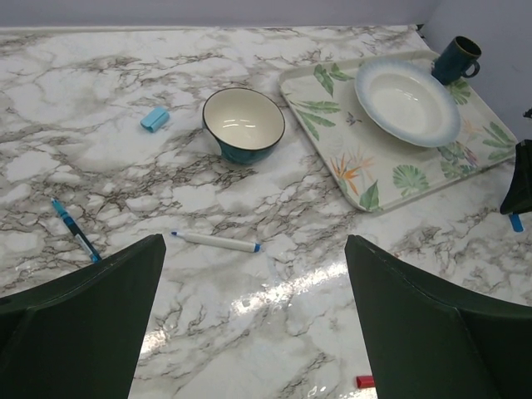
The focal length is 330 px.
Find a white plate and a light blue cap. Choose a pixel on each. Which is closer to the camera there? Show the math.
White plate: pixel (400, 96), depth ≈ 62.3 cm
Light blue cap: pixel (158, 116), depth ≈ 47.1 cm
Depths: 47.1 < 62.3
Answer: light blue cap
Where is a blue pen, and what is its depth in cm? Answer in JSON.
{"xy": [67, 219], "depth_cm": 37.8}
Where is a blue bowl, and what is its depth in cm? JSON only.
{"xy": [244, 120], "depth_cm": 48.6}
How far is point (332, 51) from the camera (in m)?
0.676
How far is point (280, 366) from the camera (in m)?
0.366
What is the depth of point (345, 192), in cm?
49.4
